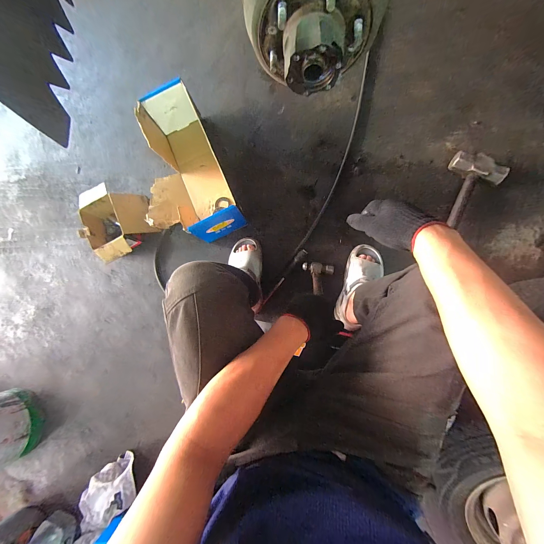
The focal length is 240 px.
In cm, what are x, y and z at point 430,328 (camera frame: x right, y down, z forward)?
(22.8, 8.2, 34.3)

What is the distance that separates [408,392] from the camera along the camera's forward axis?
363mm

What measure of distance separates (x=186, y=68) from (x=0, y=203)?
1.093 meters

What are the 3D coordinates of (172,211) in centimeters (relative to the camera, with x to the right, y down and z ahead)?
(-39.4, -23.8, 94.0)

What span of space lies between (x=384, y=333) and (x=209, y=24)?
4.915ft

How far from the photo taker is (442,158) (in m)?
0.909

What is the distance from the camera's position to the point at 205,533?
0.980 ft

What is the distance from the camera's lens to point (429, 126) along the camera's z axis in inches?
36.77

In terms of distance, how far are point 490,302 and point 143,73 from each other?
1.473 meters

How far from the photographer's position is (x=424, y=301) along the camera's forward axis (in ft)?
1.140

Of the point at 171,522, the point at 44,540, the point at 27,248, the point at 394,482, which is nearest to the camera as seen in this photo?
the point at 171,522

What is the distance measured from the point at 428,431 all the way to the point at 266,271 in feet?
2.127

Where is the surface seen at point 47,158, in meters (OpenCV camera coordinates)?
(-1.034, -0.524, 1.099)

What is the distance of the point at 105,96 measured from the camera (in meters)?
1.122

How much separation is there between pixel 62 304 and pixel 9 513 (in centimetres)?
93.0

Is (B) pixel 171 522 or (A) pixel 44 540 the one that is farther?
(A) pixel 44 540

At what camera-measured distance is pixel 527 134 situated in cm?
90.4

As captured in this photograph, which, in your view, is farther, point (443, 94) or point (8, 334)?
point (8, 334)

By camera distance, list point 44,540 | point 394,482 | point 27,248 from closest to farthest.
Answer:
point 394,482 < point 44,540 < point 27,248

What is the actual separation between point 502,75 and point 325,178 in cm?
78.9

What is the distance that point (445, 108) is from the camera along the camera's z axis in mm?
993

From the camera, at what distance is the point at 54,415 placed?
105.2cm
